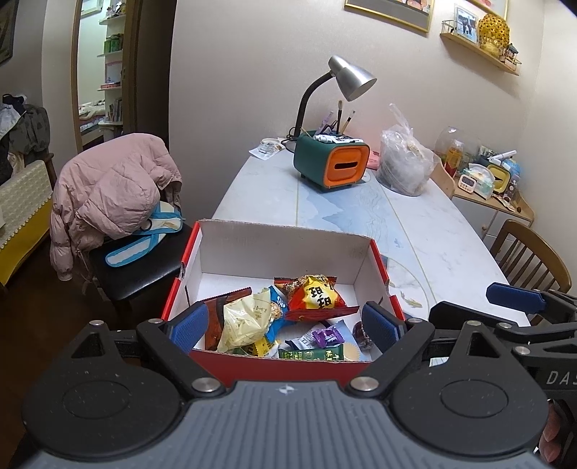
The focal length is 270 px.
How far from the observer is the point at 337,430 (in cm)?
4.4

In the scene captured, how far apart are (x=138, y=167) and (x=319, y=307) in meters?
0.857

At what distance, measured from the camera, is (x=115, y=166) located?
2.658 ft

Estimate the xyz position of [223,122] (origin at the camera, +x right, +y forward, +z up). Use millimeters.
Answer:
(-289, 1139, 542)

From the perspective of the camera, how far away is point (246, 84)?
3.385 feet

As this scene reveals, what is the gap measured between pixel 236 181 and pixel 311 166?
0.214 metres

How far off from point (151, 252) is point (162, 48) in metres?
2.350

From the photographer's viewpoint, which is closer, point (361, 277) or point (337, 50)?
point (361, 277)

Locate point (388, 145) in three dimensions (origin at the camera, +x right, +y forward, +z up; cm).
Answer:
(33.9, 81.0, 31.4)

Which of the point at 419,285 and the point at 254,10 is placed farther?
the point at 254,10

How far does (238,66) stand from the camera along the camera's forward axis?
3.226 feet

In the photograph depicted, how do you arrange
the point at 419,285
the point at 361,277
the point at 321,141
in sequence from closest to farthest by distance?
the point at 361,277 → the point at 419,285 → the point at 321,141

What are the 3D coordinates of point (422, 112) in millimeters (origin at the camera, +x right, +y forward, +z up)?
(631, 1026, 589)

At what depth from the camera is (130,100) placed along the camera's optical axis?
6.763ft

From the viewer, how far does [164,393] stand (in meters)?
0.053

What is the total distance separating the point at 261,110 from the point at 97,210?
79.1cm

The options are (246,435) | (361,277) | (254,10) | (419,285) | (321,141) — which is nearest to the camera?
(246,435)

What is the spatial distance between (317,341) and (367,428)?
1.003ft

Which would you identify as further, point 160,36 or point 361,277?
point 160,36

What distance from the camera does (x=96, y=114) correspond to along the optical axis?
2.465m

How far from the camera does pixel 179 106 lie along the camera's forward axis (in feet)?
3.590

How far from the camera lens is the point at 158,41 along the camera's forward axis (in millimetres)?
1878
